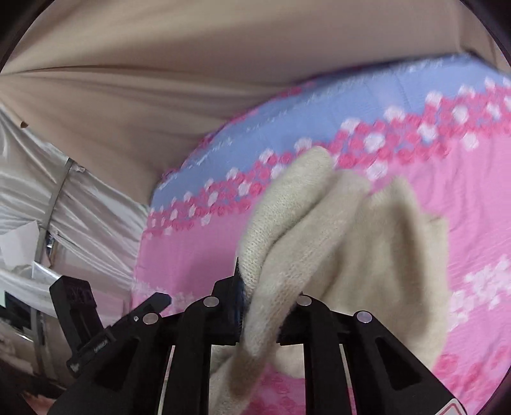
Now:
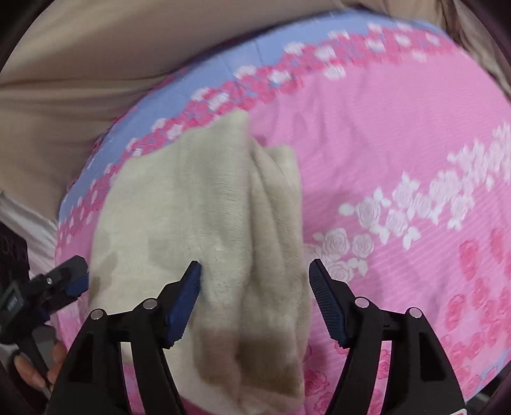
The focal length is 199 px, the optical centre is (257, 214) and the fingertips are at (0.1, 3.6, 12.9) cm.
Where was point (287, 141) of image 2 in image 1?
[441, 210]
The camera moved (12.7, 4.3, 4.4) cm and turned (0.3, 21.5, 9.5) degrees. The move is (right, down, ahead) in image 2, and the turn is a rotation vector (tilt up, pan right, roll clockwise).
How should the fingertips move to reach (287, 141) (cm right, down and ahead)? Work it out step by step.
Match in image 1: (441, 210)
Lens distortion: too large to triangulate
Depth by eye ≈ 21.3 cm
Right of the camera ≈ 3.5 cm
Down from the camera ≈ -8.3 cm
From the fingertips = (right, down, depth) - fingertips = (3.5, -8.3, 21.3) - (0.1, 3.6, 12.9) = (3.4, -11.9, 8.4) cm
Would the fingertips close on that exact spot? no
